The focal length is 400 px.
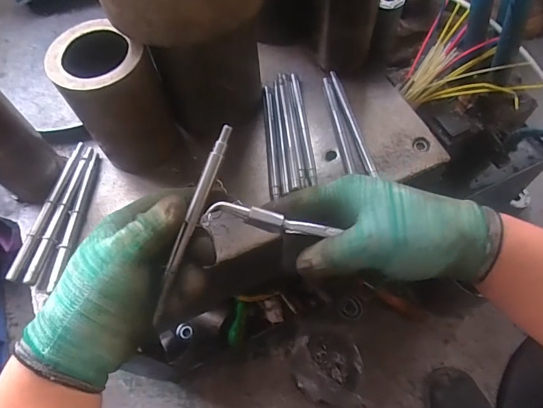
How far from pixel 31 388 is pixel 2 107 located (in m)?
0.257

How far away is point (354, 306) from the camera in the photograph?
78.8 centimetres

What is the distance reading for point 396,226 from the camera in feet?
0.863

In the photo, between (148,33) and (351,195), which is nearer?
(351,195)

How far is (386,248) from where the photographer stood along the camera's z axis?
0.259 meters

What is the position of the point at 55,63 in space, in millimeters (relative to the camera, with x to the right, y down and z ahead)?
(-191, -124, 354)

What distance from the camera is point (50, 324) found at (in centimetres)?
25.0

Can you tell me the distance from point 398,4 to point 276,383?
2.138ft

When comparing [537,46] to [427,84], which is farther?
[537,46]

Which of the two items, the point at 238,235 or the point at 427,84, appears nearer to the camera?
the point at 238,235

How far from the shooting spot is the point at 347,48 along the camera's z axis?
1.561 feet

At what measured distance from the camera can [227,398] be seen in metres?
0.746

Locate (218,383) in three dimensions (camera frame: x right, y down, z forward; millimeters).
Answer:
(-99, 337, 752)

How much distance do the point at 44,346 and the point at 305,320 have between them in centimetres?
60.2

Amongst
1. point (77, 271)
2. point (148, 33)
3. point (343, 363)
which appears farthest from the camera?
point (343, 363)

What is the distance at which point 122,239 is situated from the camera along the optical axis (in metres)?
0.266

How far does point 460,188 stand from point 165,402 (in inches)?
25.37

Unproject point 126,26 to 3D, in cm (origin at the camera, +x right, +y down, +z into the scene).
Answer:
(-11.8, -14.4, 32.5)

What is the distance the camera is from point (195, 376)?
0.754 meters

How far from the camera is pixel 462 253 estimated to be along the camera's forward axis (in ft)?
0.868

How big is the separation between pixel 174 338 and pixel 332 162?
517mm

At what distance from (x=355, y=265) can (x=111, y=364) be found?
179 millimetres

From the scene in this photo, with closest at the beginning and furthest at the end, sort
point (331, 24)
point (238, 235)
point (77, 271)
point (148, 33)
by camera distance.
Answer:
point (77, 271), point (148, 33), point (238, 235), point (331, 24)
